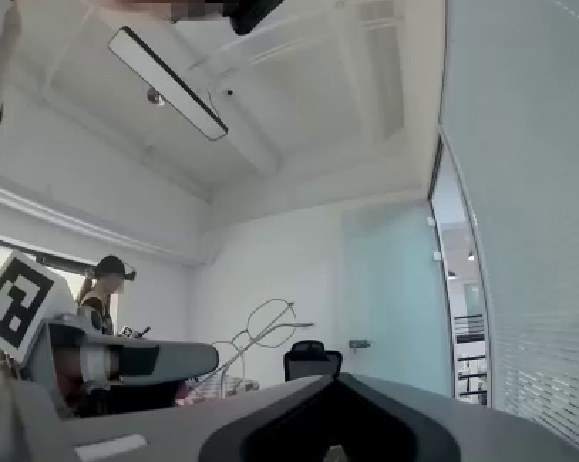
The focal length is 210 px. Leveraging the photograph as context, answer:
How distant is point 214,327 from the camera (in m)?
2.752

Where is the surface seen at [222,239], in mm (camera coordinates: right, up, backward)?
(-993, -111, -3250)

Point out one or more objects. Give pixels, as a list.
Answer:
- glasses (253, 324)
- person (107, 283)

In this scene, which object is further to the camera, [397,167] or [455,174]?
[397,167]

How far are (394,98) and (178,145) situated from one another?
9.842 ft

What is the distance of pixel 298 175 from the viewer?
10.143ft

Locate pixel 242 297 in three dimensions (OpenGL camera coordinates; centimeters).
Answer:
(-61.5, -82.6, -267.3)

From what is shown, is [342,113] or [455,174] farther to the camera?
[342,113]

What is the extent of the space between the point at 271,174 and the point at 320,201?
3.261 feet

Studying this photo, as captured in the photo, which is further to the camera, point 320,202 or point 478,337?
point 320,202

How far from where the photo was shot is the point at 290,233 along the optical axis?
264.4 centimetres

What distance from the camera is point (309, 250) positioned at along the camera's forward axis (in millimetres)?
2422

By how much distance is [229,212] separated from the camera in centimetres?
350.2

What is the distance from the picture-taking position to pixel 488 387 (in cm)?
53.0

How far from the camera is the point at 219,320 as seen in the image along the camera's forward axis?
2739 millimetres

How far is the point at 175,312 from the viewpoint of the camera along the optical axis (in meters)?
3.036

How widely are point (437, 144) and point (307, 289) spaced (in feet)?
5.952

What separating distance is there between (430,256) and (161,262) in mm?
3529
